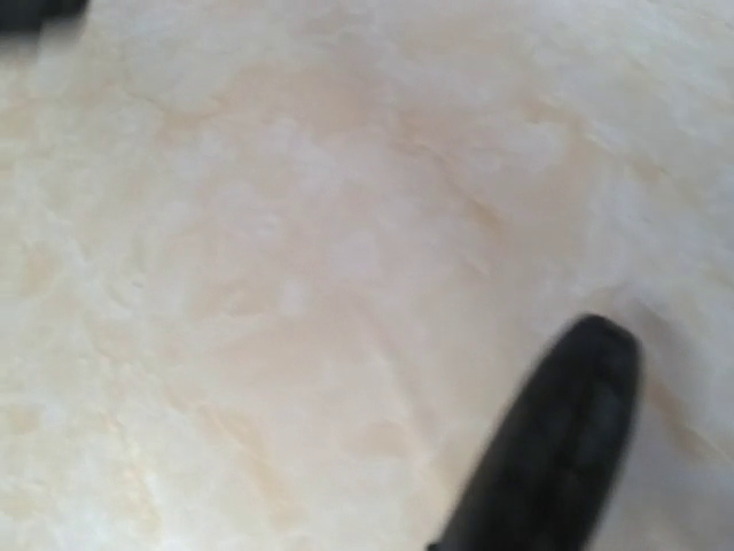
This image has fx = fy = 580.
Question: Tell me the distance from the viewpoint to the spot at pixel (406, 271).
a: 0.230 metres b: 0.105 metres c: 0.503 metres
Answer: a

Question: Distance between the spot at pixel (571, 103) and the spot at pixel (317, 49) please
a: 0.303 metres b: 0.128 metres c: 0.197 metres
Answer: b

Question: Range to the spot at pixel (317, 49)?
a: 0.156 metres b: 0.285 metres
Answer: b

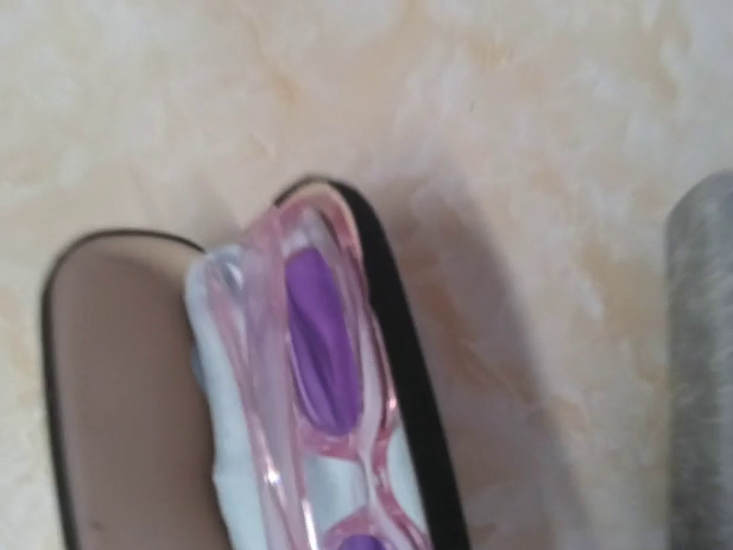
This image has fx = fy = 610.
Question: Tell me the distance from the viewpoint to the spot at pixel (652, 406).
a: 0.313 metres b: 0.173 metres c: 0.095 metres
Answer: b

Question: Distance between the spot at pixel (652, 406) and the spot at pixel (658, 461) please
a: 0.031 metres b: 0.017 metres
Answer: b

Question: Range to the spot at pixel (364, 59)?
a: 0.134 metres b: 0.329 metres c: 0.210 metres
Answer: c

